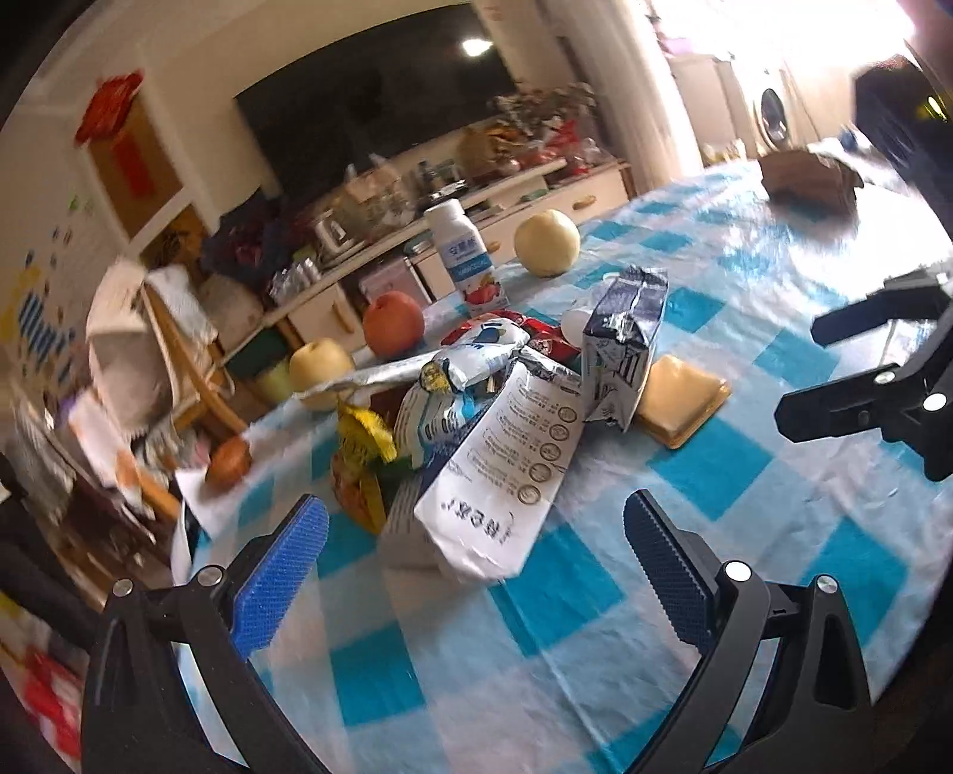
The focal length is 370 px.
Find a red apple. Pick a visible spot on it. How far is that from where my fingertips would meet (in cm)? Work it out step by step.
Where the fingertips would meet: at (478, 489), depth ≈ 13.1 cm
Red apple: at (395, 318), depth ≈ 40.4 cm
Forward = object depth - fingertip depth = 40.4 - 13.1 = 27.3 cm
Right of the fingertips ≈ -9.5 cm
Down from the fingertips ≈ -12.1 cm
Total distance = √(forward² + right² + down²) = √(27.3² + (-9.5)² + (-12.1)²) = 31.3 cm
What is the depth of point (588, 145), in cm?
136.0
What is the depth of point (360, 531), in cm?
24.3
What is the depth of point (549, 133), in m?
1.38
